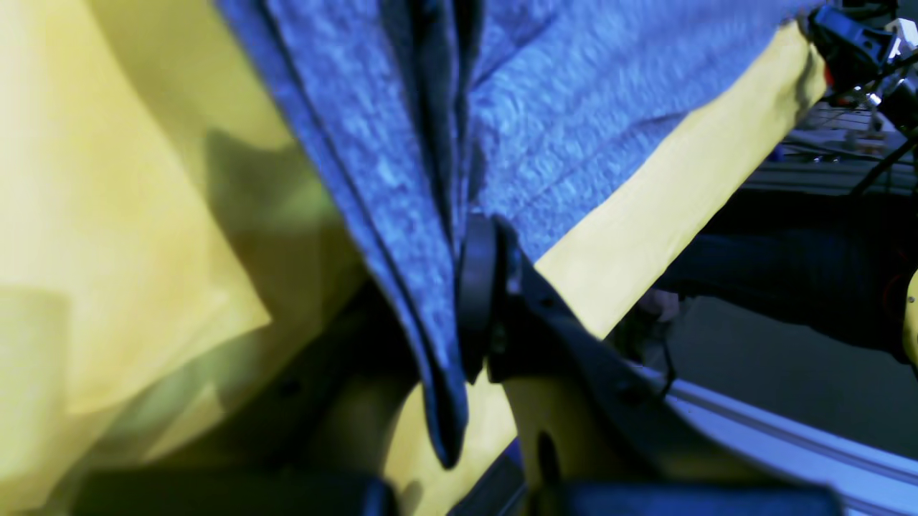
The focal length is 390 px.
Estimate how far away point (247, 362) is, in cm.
9.6
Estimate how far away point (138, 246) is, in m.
0.077
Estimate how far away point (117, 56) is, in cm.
6.8
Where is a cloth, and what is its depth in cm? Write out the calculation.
Location: (798, 255)
Edge pixels: (782, 321), (820, 195)
Size in pixels = sqrt((820 - 782)^2 + (321 - 195)^2) = 132 px
Physical size: about 24.8 cm
Distance from the camera = focal length * physical size / size in pixels = 390 * 24.8 / 132 = 73.3 cm
